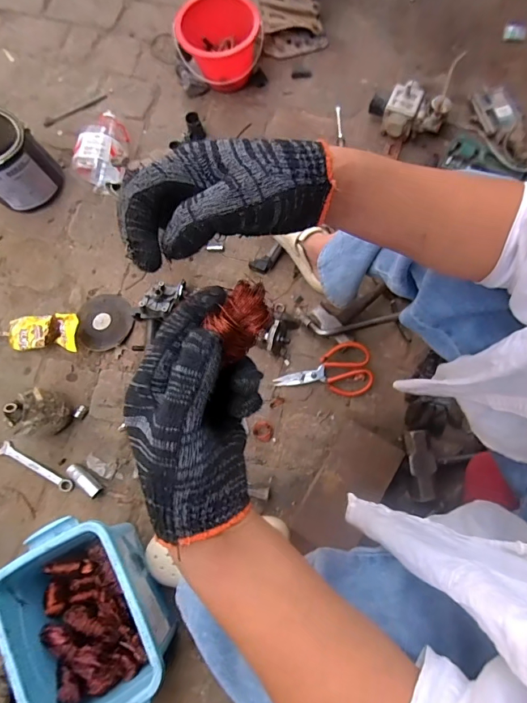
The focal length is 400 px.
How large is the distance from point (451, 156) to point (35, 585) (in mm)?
1185

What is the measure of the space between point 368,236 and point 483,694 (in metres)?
0.302

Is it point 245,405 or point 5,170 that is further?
point 5,170

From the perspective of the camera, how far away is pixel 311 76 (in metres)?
0.945

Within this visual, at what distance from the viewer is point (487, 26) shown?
3.130ft

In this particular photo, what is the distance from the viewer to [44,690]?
2.004 ft

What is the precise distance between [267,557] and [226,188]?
22.8cm

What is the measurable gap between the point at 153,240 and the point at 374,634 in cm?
30.0

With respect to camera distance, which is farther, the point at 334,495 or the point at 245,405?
the point at 334,495

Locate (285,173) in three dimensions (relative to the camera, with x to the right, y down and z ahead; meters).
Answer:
(0.015, -0.106, 0.235)

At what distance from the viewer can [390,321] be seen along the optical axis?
2.619 feet

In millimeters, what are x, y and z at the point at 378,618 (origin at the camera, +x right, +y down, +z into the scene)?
(99, 224, 323)

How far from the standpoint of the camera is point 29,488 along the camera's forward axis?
2.663 ft

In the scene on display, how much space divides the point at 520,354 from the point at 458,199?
13.6 centimetres

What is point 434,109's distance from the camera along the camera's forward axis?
33.16 inches

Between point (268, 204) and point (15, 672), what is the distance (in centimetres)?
74.2

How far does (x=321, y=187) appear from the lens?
0.815ft

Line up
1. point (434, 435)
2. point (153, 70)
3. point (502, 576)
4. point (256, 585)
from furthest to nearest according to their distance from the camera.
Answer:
point (153, 70) → point (434, 435) → point (502, 576) → point (256, 585)

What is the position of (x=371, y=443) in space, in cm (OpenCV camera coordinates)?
(20.8, 17.3, 72.5)

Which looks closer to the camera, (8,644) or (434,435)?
(8,644)

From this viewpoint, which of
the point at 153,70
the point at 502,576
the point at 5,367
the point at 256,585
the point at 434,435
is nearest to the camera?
the point at 256,585

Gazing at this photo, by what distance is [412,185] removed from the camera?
27.9 cm

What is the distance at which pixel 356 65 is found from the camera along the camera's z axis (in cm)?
94.8
